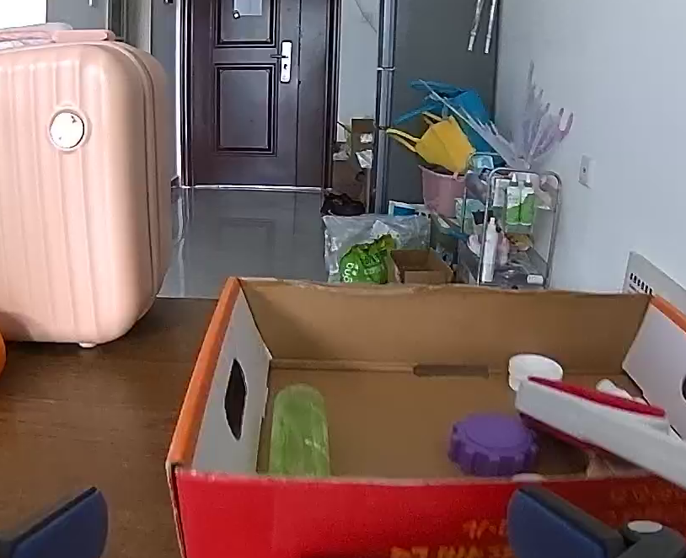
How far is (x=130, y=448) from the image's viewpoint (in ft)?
1.160

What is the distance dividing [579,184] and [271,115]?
3.190 meters

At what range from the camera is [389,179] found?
305.5cm

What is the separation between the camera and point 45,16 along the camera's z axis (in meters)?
2.307

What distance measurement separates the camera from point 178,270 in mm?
3039

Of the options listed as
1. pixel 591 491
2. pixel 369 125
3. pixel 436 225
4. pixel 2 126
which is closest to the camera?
pixel 591 491

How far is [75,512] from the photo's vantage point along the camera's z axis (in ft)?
0.367

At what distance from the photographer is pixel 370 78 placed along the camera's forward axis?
14.948 feet

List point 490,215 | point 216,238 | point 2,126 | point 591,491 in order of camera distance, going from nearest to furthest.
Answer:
point 591,491 → point 2,126 → point 490,215 → point 216,238

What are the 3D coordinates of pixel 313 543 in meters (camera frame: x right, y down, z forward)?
(-0.011, 0.107, 0.240)

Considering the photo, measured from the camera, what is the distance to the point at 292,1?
14.276ft

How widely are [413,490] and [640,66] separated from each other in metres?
1.546

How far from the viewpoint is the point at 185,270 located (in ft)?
9.988

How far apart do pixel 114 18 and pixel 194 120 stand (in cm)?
135.2

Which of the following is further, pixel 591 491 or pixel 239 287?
pixel 239 287

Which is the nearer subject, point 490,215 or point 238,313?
point 238,313

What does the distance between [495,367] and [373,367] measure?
0.094 m

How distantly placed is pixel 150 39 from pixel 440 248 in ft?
8.171

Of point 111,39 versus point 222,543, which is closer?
point 222,543

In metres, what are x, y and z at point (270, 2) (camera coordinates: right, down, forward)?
(-0.515, -2.059, 4.353)

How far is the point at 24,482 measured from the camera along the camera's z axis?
31.0 centimetres

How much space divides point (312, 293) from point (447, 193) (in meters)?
2.197

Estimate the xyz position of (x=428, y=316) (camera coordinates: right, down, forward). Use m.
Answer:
(0.062, 0.027, 0.455)
